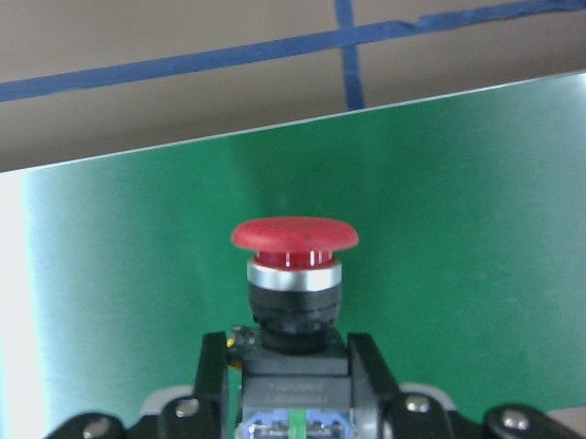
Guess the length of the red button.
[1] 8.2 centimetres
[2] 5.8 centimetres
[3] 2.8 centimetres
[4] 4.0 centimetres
[4]
